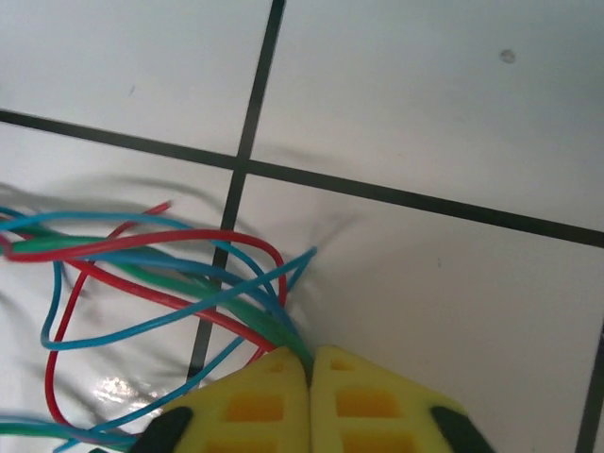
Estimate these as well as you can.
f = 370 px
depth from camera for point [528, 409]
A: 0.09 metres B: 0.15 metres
A: 0.09 metres
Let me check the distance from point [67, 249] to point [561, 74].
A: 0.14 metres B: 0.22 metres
A: 0.14 metres
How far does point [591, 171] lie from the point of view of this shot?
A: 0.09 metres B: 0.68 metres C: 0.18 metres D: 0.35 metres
A: 0.09 metres
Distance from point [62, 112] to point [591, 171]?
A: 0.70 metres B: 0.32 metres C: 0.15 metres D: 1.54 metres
C: 0.15 metres
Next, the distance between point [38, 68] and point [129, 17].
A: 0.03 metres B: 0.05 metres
A: 0.03 metres
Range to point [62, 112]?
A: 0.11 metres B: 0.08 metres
A: 0.11 metres
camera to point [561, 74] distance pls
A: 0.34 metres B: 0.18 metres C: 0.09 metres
C: 0.09 metres
